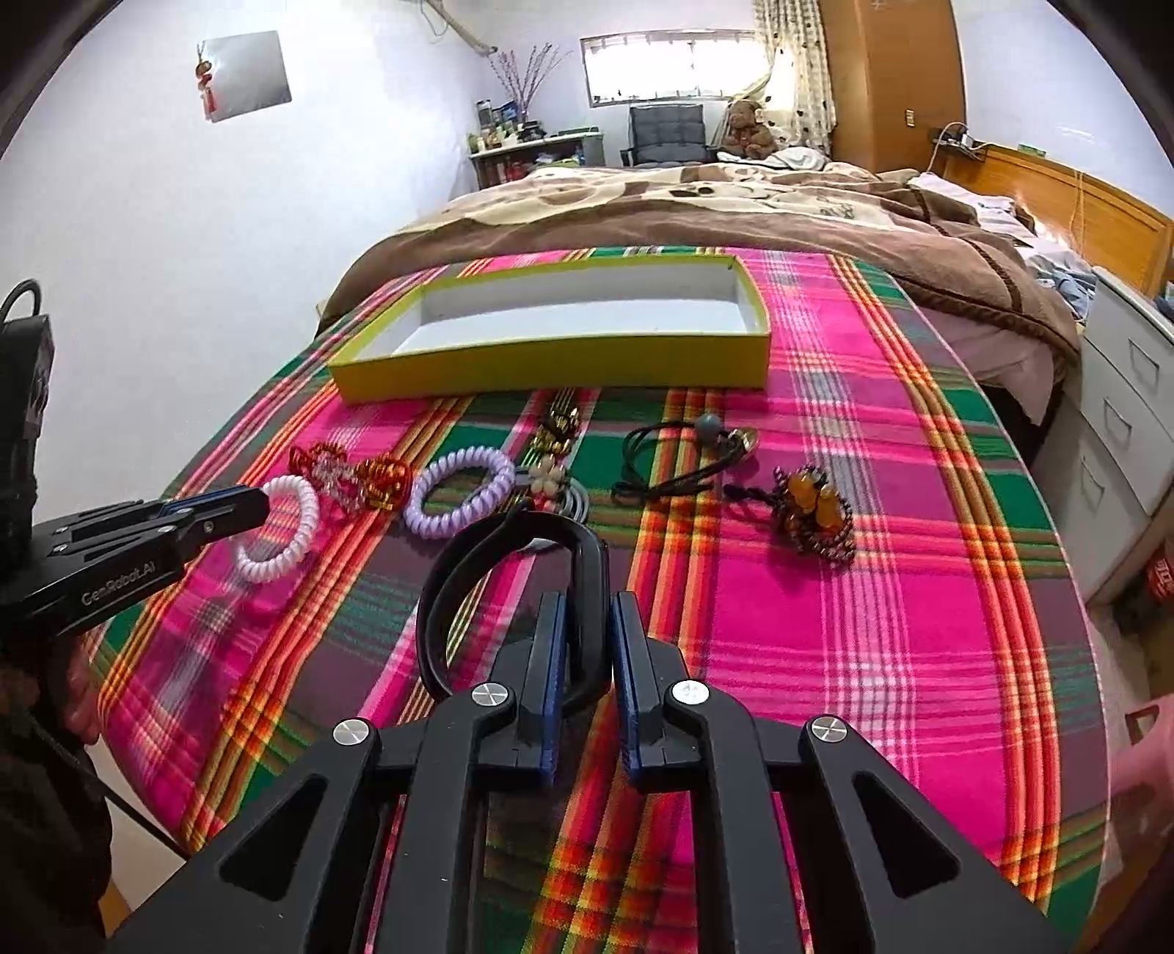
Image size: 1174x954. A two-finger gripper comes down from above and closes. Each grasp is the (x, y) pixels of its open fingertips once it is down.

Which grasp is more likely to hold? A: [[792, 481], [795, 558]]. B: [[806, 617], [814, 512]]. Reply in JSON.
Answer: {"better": "A", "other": "finger_hits_object"}

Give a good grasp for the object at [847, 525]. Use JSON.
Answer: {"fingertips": [[790, 465], [819, 578]]}

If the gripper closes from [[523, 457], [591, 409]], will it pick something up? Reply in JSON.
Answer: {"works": false, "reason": "slips"}

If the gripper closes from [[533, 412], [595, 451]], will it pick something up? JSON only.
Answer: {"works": true}

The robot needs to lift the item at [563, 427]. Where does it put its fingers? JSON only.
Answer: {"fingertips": [[533, 414], [591, 450]]}

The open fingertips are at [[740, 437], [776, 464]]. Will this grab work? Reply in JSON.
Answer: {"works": false, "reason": "slips"}

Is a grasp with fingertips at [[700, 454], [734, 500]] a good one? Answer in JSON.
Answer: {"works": true}

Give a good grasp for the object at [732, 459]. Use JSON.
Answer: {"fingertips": [[696, 459], [739, 497]]}

